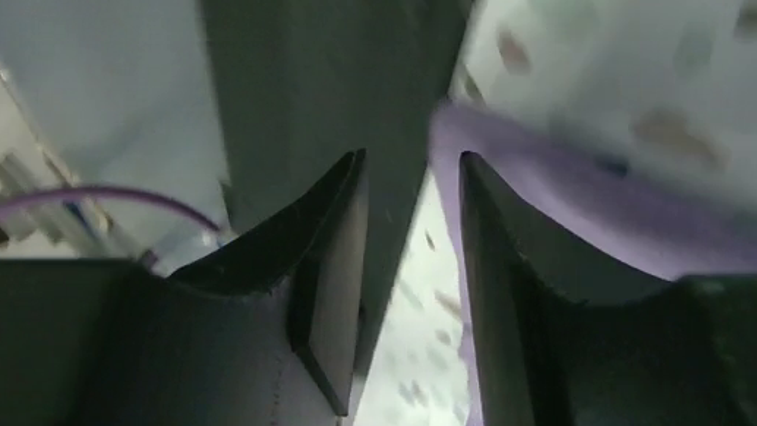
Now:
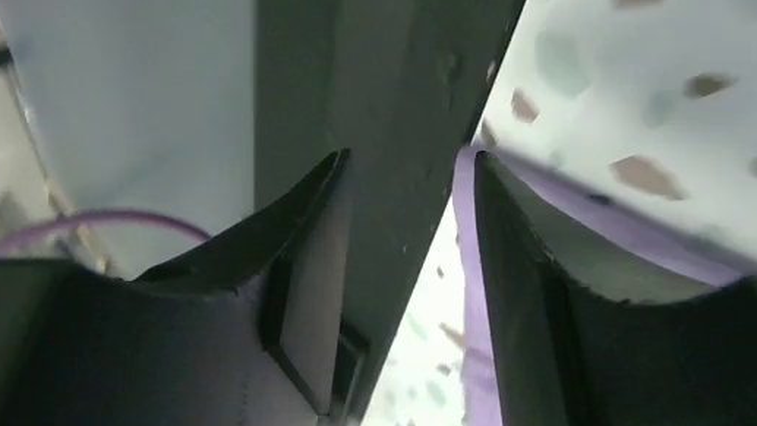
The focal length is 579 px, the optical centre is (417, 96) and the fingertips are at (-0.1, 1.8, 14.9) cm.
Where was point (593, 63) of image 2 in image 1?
out of view
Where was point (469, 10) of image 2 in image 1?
out of view
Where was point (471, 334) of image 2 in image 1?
[465, 310]
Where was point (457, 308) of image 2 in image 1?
[451, 278]
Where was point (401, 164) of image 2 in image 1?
[373, 124]
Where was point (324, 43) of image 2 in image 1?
out of view
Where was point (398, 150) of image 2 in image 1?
[368, 107]
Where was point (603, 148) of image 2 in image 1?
[620, 103]
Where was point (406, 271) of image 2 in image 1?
[393, 239]
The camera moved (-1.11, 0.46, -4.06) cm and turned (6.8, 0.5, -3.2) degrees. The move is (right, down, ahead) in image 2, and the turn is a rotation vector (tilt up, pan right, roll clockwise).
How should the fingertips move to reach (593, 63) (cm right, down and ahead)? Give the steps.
Match in image 1: out of view, so can't triangulate
Estimated depth ~ 16.8 cm
Right of the camera = (x - centre x) * depth / focal length = (593 - 417) * 16.8 / 579 = 5.1 cm
Down from the camera = (y - centre y) * depth / focal length = (63 - 96) * 16.8 / 579 = -1.0 cm
From the fingertips = (right, down, depth) - fingertips = (5.1, -1.0, 16.8) - (-0.1, 1.8, 14.9) = (5.2, -2.8, 1.9) cm
If I closed now, would that point be between the fingertips? no
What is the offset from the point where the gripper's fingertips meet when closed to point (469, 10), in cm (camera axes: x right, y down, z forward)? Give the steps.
Match in image 1: out of view, so can't triangulate
Estimated depth ~ 18.7 cm
Right of the camera = (x - centre x) * depth / focal length = (469 - 417) * 18.7 / 579 = 1.7 cm
Down from the camera = (y - centre y) * depth / focal length = (10 - 96) * 18.7 / 579 = -2.8 cm
From the fingertips = (right, down, depth) - fingertips = (1.7, -2.8, 18.7) - (-0.1, 1.8, 14.9) = (1.8, -4.6, 3.8) cm
If I closed now, would that point be between the fingertips? no
